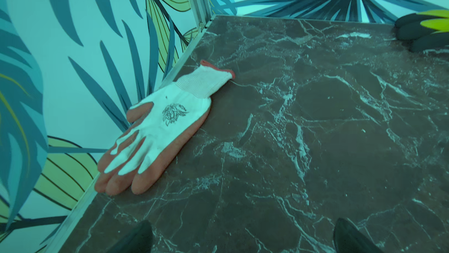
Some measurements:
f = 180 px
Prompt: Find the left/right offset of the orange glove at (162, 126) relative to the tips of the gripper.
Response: 4.2 inches to the left

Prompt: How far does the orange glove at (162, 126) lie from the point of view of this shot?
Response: Approximately 9.7 inches

